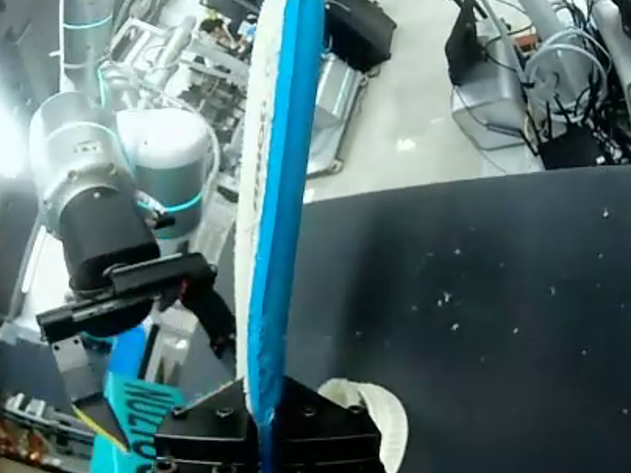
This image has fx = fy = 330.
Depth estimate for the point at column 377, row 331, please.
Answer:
That's 11.0in.
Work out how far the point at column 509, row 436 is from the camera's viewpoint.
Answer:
Close to 5.9in.
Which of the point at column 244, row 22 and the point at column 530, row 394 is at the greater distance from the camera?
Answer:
The point at column 244, row 22 sits farther back.
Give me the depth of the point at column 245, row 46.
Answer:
78.1in from the camera.
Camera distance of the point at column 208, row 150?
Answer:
Around 13.9in.
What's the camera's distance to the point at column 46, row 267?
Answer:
Maybe 147.7in.
